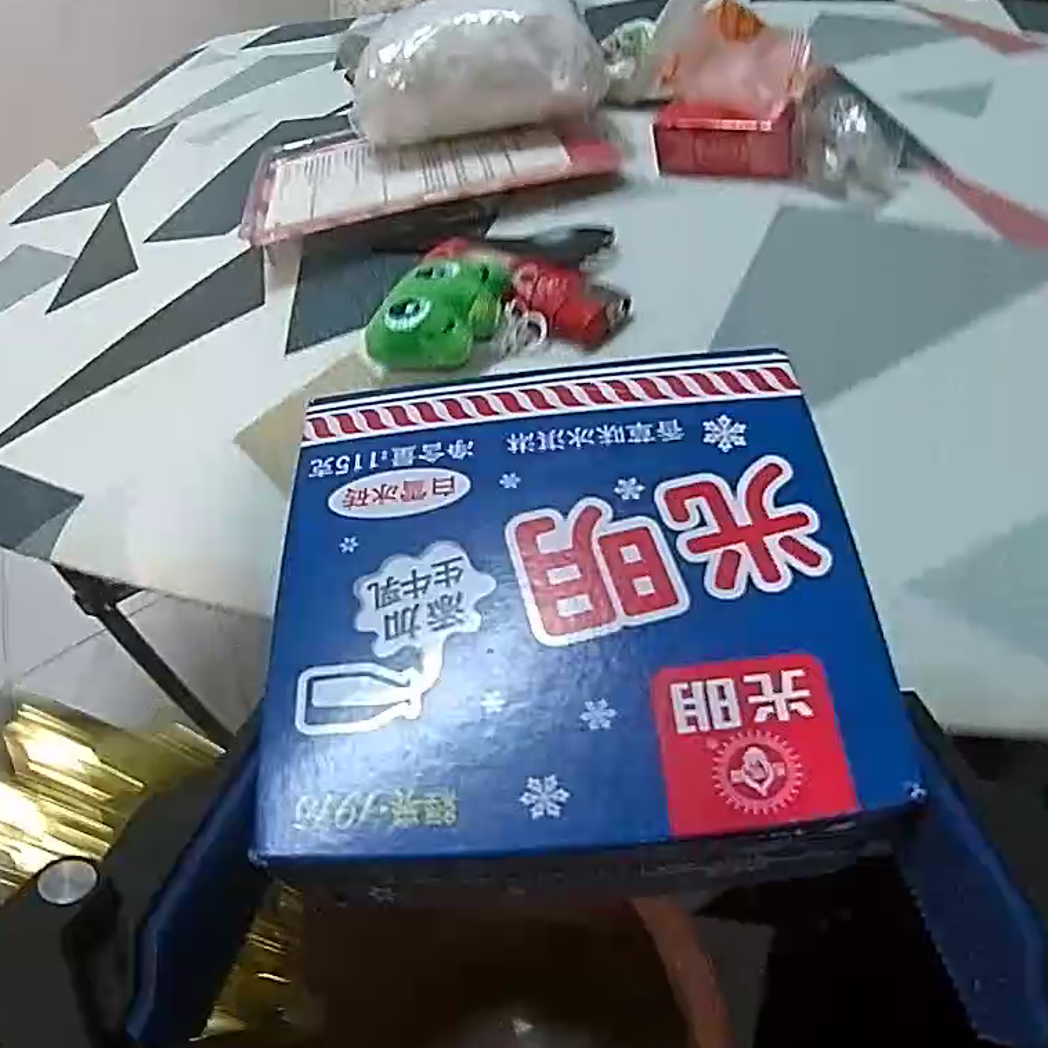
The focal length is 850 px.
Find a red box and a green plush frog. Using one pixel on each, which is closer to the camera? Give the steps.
Red box: pixel (701, 143), depth: about 32.0 cm
Green plush frog: pixel (440, 311), depth: about 24.7 cm
Comparison: 24.7 < 32.0
Closer to the camera: green plush frog
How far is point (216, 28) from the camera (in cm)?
104.6
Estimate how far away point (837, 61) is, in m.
0.42
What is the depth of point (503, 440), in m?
0.13
